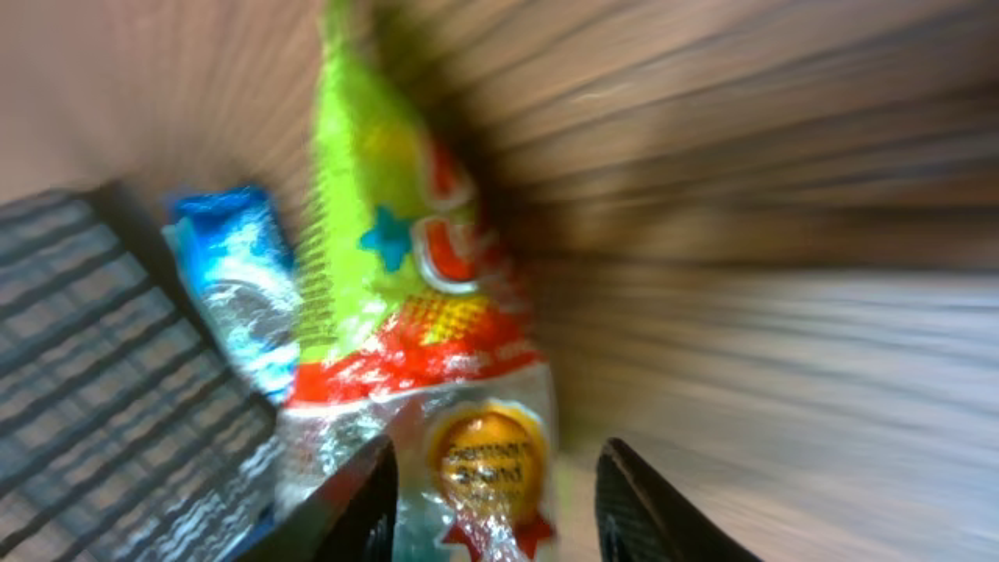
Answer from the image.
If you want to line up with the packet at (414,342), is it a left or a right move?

left

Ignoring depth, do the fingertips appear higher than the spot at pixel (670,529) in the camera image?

yes

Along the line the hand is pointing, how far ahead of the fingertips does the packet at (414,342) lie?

approximately 1.5 cm

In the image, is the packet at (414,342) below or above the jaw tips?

above

